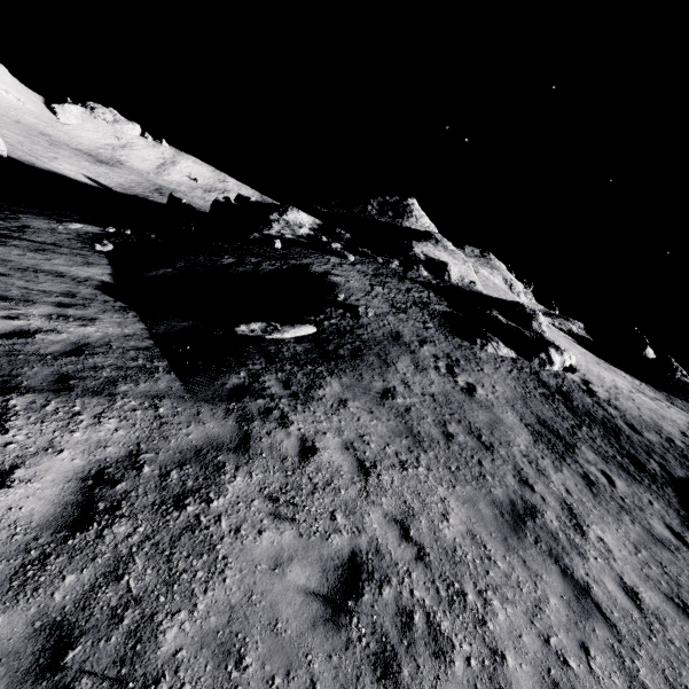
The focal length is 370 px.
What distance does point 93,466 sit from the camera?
4.53 meters

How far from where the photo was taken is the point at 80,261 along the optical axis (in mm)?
14025

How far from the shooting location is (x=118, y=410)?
217 inches

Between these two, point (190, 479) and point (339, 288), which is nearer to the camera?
point (190, 479)

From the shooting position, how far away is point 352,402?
8.90m

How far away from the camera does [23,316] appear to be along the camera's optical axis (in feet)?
24.5

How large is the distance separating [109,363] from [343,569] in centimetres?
561

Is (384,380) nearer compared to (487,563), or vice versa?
(487,563)

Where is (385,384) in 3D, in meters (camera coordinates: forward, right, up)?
(10.54, 1.19, -1.16)

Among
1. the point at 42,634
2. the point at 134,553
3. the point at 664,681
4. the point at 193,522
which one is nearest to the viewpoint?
the point at 42,634

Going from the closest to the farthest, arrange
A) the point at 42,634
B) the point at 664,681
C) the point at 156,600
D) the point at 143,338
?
the point at 42,634
the point at 156,600
the point at 664,681
the point at 143,338

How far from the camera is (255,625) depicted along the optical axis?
11.5 ft

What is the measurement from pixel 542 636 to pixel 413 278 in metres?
25.1

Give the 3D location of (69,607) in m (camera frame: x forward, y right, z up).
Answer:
(3.15, -2.41, -2.31)

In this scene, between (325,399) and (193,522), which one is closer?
(193,522)

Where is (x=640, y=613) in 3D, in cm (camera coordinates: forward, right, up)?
(574, 462, -421)

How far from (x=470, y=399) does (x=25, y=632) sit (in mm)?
11255

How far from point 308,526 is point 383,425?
384 centimetres

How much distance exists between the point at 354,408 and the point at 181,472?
14.7 ft

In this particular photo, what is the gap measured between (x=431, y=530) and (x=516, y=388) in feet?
35.2

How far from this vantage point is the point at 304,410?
7.64 meters

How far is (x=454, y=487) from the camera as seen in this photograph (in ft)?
23.3

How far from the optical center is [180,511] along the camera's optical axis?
4361 mm
